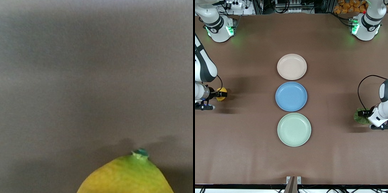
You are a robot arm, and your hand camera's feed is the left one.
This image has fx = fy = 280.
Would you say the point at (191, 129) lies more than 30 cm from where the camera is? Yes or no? No
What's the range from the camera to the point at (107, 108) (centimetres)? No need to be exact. 16 cm
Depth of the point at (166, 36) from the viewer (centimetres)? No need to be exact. 14 cm
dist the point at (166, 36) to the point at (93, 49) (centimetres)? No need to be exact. 4 cm
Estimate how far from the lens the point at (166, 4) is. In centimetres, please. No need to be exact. 13 cm
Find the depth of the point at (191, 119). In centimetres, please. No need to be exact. 15 cm
